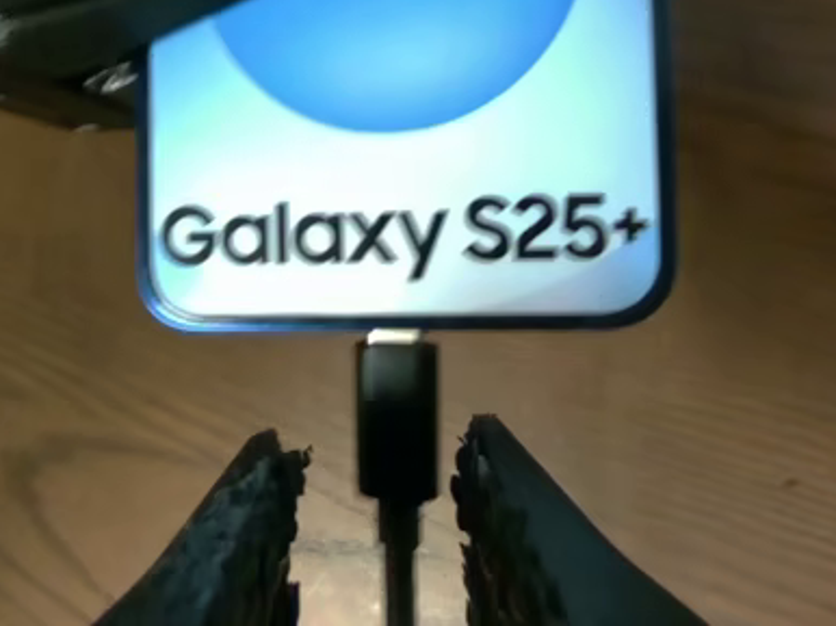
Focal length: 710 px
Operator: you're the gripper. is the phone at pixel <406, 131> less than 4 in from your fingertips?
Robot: yes
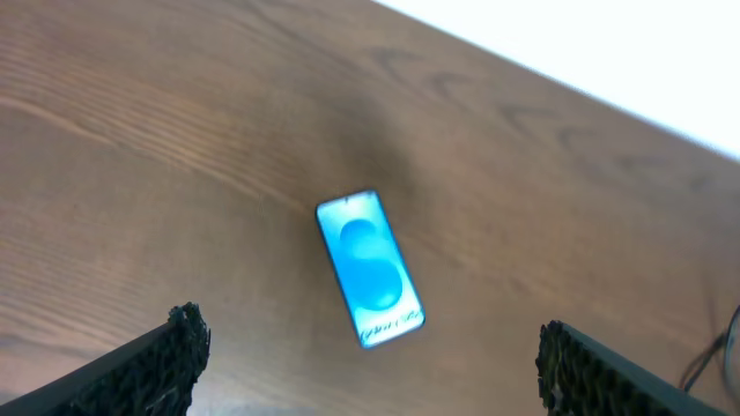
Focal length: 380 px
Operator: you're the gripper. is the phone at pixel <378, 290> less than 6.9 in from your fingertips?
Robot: no
